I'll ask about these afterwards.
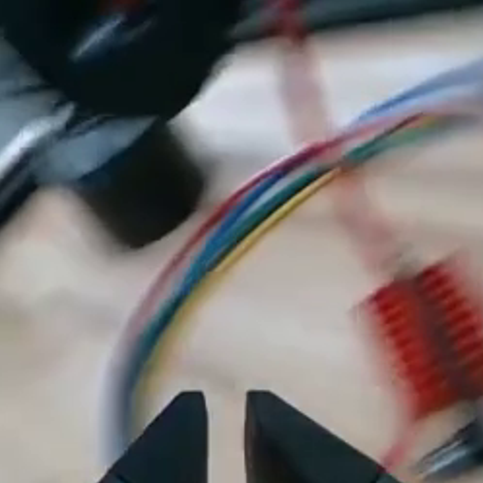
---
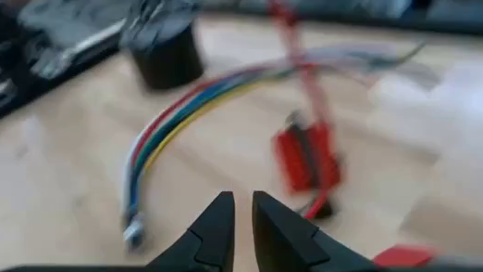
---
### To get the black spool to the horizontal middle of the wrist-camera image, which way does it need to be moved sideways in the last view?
right

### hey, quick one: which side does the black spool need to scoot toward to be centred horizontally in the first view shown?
right

